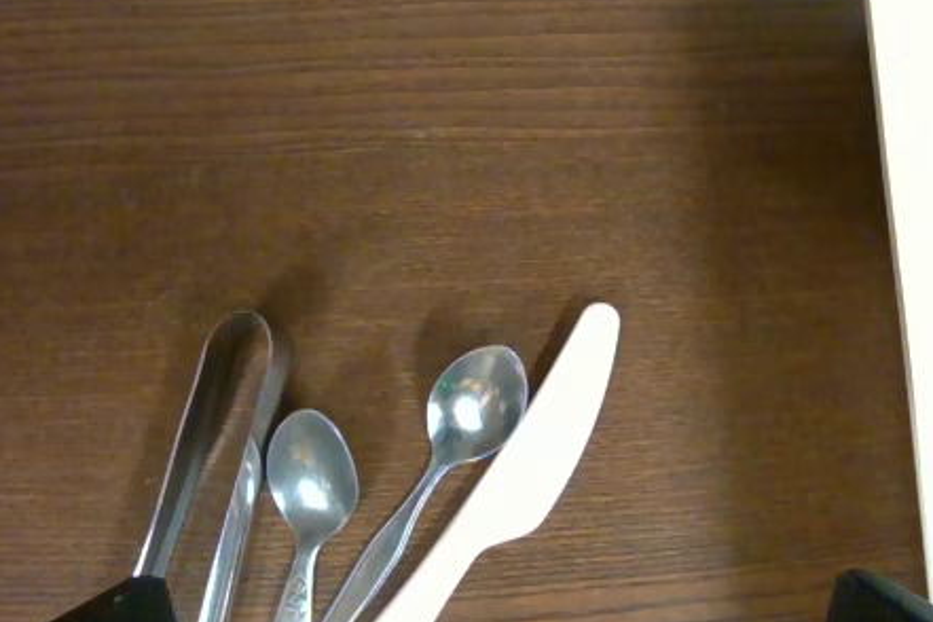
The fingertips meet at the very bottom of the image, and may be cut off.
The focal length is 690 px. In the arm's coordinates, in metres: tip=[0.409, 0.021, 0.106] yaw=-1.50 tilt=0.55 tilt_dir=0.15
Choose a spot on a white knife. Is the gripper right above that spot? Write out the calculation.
White knife: at (510, 502)
Where the gripper would land: (518, 515)
Error right in the image ≈ -0.002 m
Error up in the image ≈ 0.004 m
Image right, in the arm's axes = (cos(yaw), sin(yaw)) = (cos(-1.50), sin(-1.50)) = (0.071, -0.997)
Image up, in the arm's axes = (-sin(yaw), cos(yaw)) = (0.997, 0.071)
Move = error right * image right + error up * image up = -0.002 * (0.071, -0.997) + 0.004 * (0.997, 0.071) = (0.004, 0.002) m
Target = tip + move = (0.409, 0.021) + (0.004, 0.002) = (0.413, 0.023) m
Distance to move = sqrt(0.004^2 + 0.002^2) = 0.004 m
Lined up (within 0.02 m)? 0.004 < 0.02, so yes
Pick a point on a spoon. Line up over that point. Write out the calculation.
Spoon: at (477, 398)
Where the gripper would land: (518, 515)
Error right in the image ≈ -0.012 m
Error up in the image ≈ 0.035 m
Image right, in the arm's axes = (cos(yaw), sin(yaw)) = (cos(-1.50), sin(-1.50)) = (0.071, -0.997)
Image up, in the arm's axes = (-sin(yaw), cos(yaw)) = (0.997, 0.071)
Move = error right * image right + error up * image up = -0.012 * (0.071, -0.997) + 0.035 * (0.997, 0.071) = (0.034, 0.014) m
Target = tip + move = (0.409, 0.021) + (0.034, 0.014) = (0.443, 0.035) m
Distance to move = sqrt(0.034^2 + 0.014^2) = 0.037 m
Lined up before moving (within 0.02 m)? 0.037 >= 0.02, so no
